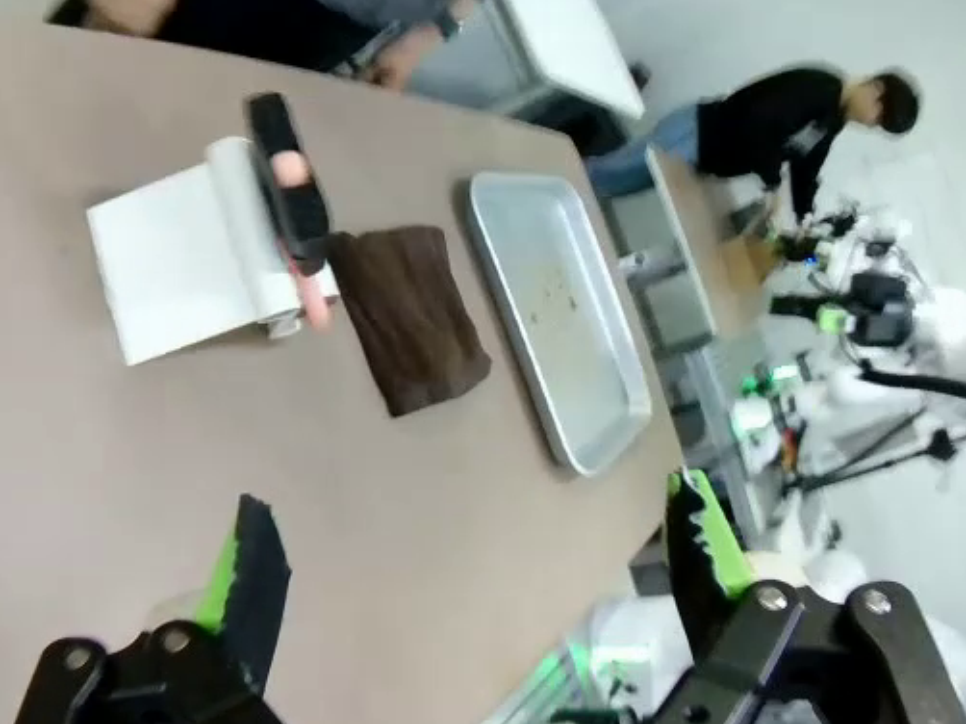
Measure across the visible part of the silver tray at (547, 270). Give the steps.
True size ≈ 37.8 cm
Edges: (509, 173), (617, 457)
Size in the image = √((617 - 509)² + (457 - 173)²) = 304 px
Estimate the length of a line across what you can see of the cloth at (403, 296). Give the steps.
True size ≈ 16.3 cm
Edges: (379, 231), (443, 402)
Size in the image = √((443 - 379)² + (402 - 231)²) = 183 px
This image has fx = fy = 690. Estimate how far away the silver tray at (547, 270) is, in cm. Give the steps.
Distance from the camera = focal length · true size / size in the image = 690 · 37.8 / 304 = 85.8 cm
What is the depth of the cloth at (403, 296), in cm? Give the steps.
Distance from the camera = focal length · true size / size in the image = 690 · 16.3 / 183 = 61.5 cm
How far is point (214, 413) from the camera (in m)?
0.433
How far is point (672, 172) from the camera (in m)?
2.335
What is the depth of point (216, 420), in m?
0.433
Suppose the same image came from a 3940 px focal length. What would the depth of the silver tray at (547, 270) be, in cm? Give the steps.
Distance from the camera = focal length · true size / size in the image = 3940 · 37.8 / 304 = 489.9 cm
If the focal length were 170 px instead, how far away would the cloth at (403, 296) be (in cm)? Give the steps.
Distance from the camera = focal length · true size / size in the image = 170 · 16.3 / 183 = 15.1 cm
